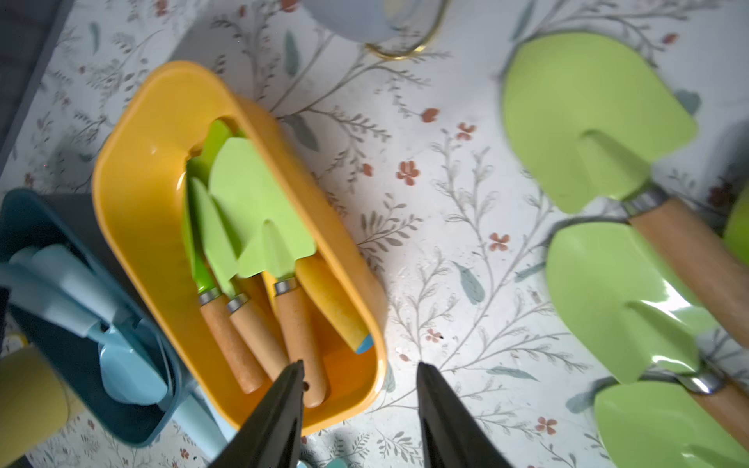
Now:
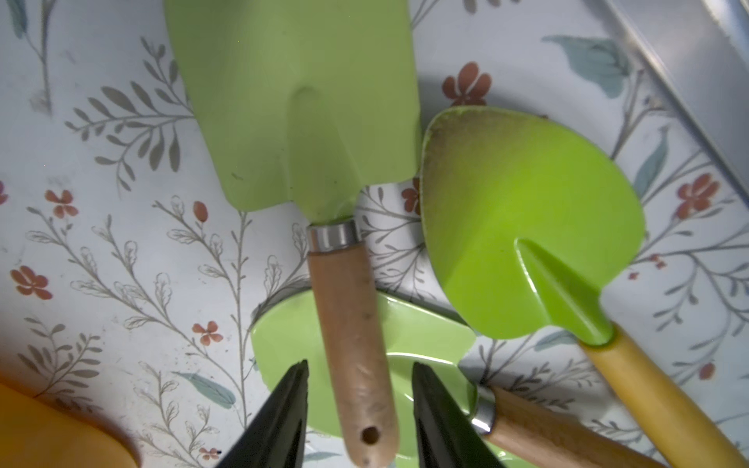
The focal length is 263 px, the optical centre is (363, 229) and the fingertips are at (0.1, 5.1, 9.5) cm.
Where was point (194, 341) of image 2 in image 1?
[485, 245]
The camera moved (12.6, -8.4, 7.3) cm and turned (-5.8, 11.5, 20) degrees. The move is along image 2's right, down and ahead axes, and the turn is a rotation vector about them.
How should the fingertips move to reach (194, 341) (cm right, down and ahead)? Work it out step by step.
Match in image 1: (485, 245)
Lens distortion: small
Without the rotation = (485, 245) rotated by (5.8, -11.5, -20) degrees = (421, 187)
Parallax in x = 421 - 194 = 227 px
Pixels from centre = 421 - 363 = 58 px
Depth = (focal length * move right - pixels from centre * move ahead) / parallax = (263 * 12.6 - 58 * 7.3) / 227 = (3313.8 - 423.4) / 227 = 2890.4 / 227 = 12.7 cm
Right of the camera: about -8.1 cm
Down from the camera: about 5.1 cm
From the fingertips = (right, down, depth) - fingertips = (-8.1, 5.1, 12.7) - (0.1, 5.1, 9.5) = (-8.2, 0.0, 3.2) cm
If I closed now, would that point be between the fingertips? no
